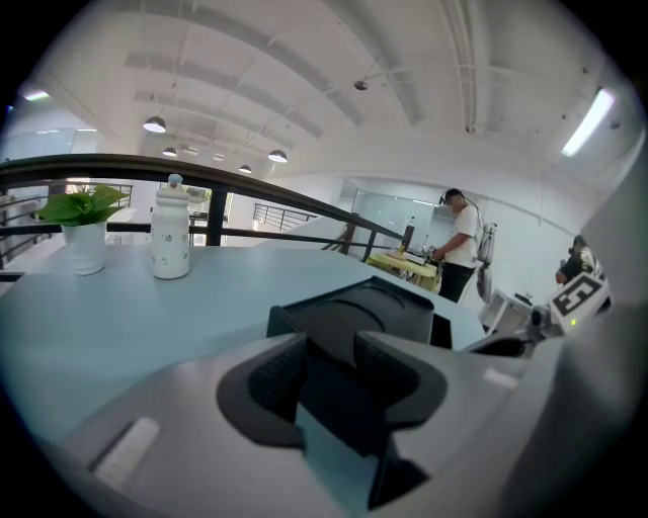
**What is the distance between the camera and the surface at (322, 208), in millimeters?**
934 millimeters

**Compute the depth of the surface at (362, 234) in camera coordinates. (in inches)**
203.4 inches

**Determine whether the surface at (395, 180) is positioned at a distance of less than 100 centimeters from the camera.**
no

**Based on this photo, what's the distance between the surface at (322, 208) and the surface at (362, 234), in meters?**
4.438 meters

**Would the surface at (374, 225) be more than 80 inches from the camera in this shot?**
no

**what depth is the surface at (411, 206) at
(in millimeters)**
4436 millimeters

